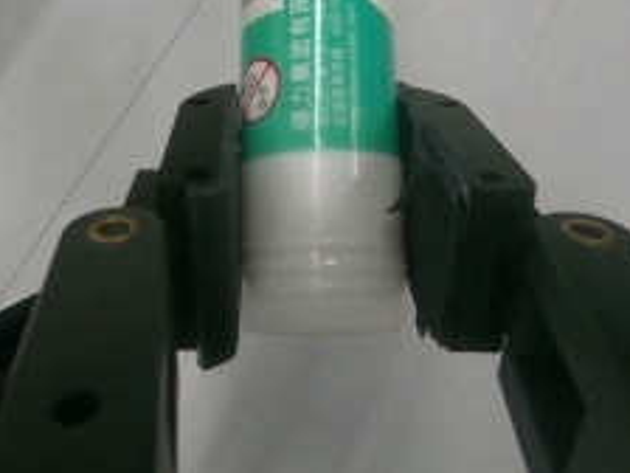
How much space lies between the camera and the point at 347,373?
0.156m

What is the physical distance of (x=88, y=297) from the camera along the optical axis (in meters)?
0.064

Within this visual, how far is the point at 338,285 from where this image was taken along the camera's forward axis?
88mm

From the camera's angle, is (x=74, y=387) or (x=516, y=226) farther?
(x=516, y=226)

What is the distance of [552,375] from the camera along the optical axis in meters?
0.076

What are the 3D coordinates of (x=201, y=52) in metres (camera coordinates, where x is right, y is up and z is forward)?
(-0.032, 0.051, 0.166)

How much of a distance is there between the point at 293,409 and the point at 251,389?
0.45 inches

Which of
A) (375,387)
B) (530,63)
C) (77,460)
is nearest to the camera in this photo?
(77,460)

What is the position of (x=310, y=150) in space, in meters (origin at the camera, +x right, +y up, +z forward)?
(-0.001, 0.012, 0.088)

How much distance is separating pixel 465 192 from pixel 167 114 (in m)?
0.108

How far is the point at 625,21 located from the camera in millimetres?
186

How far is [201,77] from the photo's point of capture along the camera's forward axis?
0.165 metres

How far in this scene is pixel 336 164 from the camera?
0.088 metres

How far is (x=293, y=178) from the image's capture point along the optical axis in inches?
3.48

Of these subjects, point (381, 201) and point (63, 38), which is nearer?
point (381, 201)

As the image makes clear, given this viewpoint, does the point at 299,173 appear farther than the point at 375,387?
No

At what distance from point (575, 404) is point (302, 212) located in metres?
0.042

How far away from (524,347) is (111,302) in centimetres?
5.1

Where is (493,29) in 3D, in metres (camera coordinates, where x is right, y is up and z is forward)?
(0.052, 0.061, 0.179)

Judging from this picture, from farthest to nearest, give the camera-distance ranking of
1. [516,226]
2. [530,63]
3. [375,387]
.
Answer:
1. [530,63]
2. [375,387]
3. [516,226]

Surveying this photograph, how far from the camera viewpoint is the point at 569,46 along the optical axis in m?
0.182

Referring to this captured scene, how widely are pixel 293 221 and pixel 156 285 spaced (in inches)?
1.09

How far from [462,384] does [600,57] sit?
0.104 meters
